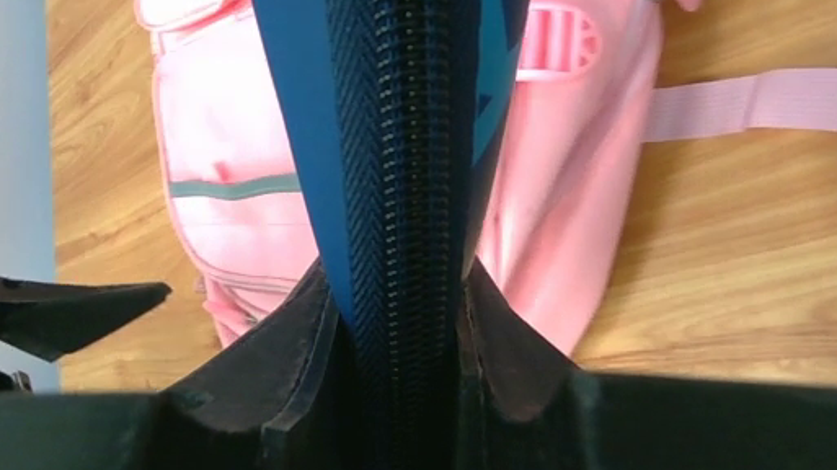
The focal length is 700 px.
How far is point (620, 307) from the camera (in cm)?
34.6
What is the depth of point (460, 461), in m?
0.082
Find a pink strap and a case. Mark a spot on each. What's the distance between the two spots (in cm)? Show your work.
Pink strap: at (798, 106), depth: about 29.5 cm
Case: at (408, 48), depth: about 7.8 cm
Difference in the image plane: about 17.0 cm
Depth difference = 29.5 - 7.8 = 21.7 cm
Total distance = sqrt(difference in the image plane^2 + depth difference^2) = sqrt(17.0^2 + 21.7^2) = 27.6 cm
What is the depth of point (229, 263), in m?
0.407
